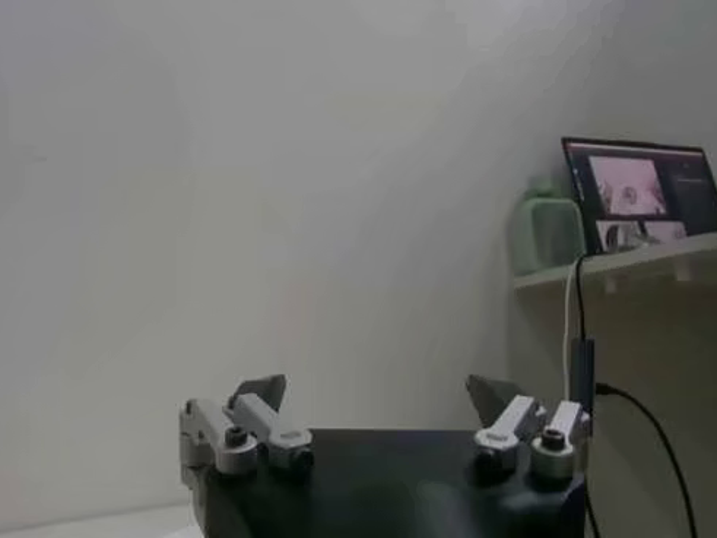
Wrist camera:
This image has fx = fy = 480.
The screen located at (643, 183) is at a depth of 95.0 cm.
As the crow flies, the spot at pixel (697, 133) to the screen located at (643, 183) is 26.1 cm.
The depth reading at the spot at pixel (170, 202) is 69.2 cm.
